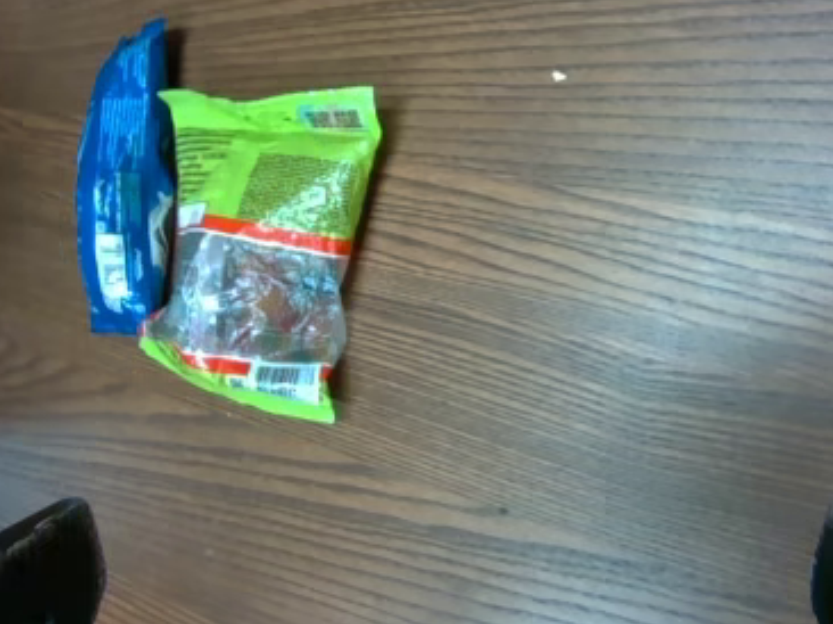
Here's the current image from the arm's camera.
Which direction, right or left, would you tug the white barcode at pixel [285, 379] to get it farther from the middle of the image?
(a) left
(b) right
(a)
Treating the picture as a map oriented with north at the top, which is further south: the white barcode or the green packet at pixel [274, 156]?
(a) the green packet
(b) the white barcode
(b)
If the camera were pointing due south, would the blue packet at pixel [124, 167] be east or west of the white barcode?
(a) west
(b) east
(b)
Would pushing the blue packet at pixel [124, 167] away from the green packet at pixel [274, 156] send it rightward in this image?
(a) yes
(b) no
(b)
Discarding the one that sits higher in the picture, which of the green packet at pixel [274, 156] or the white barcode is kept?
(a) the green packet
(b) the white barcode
(b)
